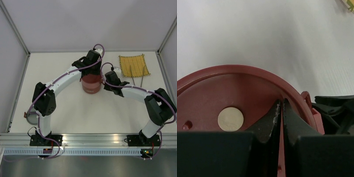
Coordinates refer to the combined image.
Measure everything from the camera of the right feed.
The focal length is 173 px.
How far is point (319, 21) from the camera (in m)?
0.314
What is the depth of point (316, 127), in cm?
15.1
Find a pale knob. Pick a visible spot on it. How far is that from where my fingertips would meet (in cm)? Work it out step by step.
Where the fingertips would meet: pixel (279, 102), depth ≈ 14.9 cm
Pale knob: pixel (230, 118), depth ≈ 14.4 cm
Forward = object depth - fingertip depth = 14.4 - 14.9 = -0.5 cm
Right of the fingertips ≈ -4.1 cm
Down from the fingertips ≈ 1.3 cm
Distance = √(forward² + right² + down²) = √((-0.5)² + (-4.1)² + 1.3²) = 4.3 cm
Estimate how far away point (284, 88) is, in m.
0.141
